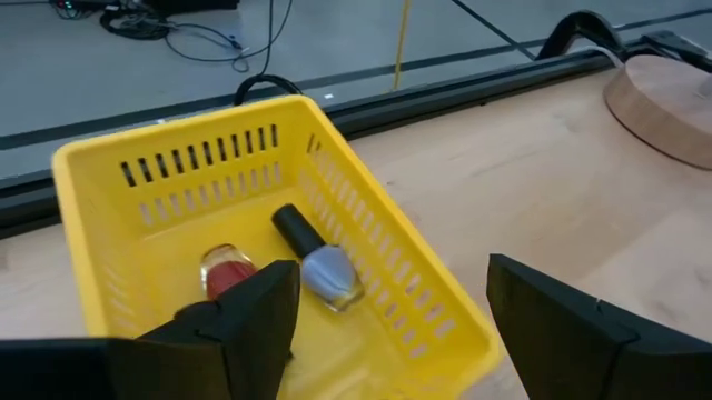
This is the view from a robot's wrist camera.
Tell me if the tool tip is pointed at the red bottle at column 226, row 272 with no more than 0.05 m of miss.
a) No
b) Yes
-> a) No
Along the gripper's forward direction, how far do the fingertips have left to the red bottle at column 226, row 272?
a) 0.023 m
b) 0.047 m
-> b) 0.047 m
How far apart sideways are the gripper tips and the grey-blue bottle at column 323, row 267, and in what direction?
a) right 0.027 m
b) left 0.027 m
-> b) left 0.027 m
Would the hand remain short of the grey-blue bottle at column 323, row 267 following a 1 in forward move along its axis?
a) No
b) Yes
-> b) Yes
